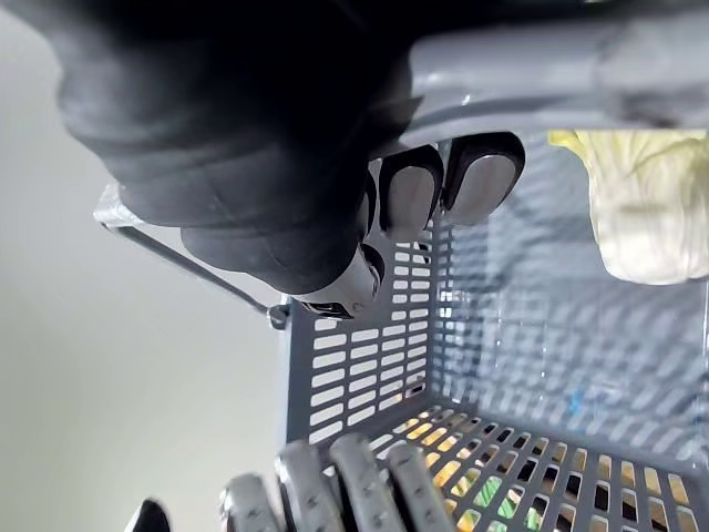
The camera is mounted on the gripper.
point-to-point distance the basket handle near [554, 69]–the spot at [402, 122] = 25 mm
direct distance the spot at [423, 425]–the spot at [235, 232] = 279 mm
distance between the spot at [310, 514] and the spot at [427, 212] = 90 mm
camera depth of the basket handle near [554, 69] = 52 mm
